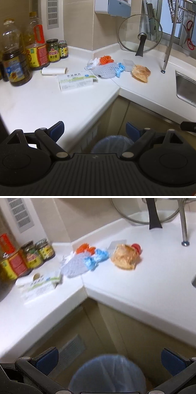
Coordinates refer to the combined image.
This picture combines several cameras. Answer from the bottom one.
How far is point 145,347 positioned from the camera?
0.42m

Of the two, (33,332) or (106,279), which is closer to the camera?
(33,332)

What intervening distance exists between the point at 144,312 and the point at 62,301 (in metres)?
0.21

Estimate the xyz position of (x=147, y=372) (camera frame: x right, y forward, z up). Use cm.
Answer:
(18.4, 53.0, -28.8)

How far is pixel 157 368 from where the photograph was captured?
0.44m

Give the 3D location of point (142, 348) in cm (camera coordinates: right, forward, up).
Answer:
(13.0, 43.9, -15.4)

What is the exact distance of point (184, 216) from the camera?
38.1 cm

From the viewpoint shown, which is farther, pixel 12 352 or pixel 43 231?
pixel 43 231

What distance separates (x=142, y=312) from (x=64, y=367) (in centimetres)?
33.9

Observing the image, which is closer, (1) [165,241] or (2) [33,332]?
(2) [33,332]

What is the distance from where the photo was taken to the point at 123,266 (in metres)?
0.40

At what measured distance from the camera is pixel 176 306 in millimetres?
262

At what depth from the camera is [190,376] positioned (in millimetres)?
61

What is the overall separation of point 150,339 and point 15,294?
504 millimetres

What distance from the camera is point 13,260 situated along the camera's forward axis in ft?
1.95

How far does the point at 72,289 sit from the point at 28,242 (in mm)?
400

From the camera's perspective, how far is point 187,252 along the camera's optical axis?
40.2 centimetres
